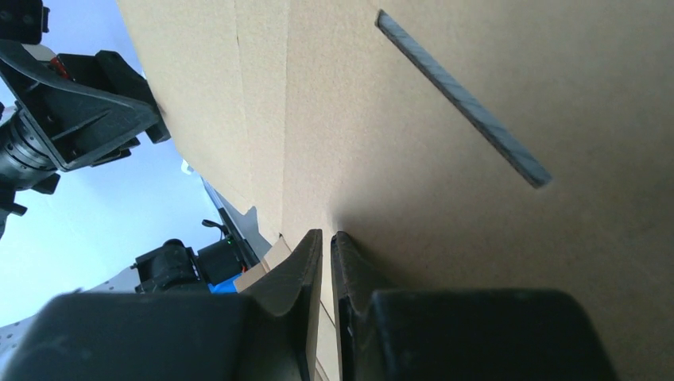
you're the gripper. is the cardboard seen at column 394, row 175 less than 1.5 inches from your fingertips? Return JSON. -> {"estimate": false}
